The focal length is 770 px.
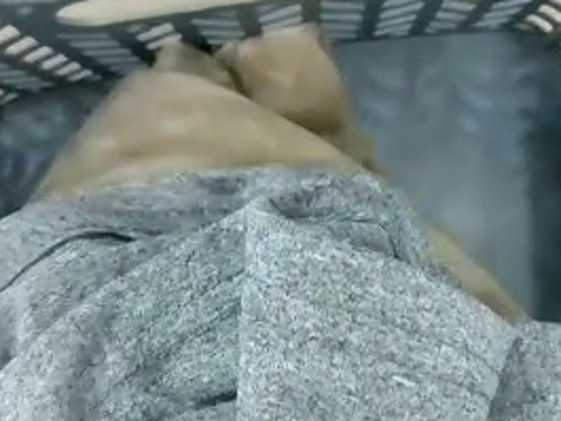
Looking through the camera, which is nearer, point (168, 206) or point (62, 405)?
point (62, 405)

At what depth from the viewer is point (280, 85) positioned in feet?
0.69

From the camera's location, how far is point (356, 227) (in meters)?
0.15

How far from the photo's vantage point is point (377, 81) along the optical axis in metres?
0.25

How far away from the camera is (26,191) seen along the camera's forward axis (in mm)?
257

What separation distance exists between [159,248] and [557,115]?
0.16 meters

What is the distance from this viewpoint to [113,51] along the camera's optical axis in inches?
8.48

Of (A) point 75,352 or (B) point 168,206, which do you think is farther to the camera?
(B) point 168,206

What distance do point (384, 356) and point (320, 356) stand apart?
11 mm

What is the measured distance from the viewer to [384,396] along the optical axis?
12.4 centimetres

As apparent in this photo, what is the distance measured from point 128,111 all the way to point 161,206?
0.05m

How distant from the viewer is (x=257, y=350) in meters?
0.12

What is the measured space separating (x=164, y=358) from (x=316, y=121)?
0.335 ft

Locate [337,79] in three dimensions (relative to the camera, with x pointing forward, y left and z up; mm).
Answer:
(217, -16, 38)

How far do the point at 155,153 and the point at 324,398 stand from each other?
8.4 centimetres

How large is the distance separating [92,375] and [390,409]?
53mm

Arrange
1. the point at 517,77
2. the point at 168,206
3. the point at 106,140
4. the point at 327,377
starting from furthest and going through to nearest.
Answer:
1. the point at 517,77
2. the point at 106,140
3. the point at 168,206
4. the point at 327,377

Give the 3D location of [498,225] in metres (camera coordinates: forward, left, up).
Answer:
(0.252, -0.073, -0.004)

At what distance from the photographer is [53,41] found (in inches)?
7.50

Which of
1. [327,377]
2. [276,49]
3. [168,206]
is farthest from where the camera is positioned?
[276,49]

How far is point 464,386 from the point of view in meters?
0.13

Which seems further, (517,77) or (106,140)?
(517,77)

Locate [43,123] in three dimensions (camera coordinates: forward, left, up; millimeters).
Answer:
(254, 81, 31)
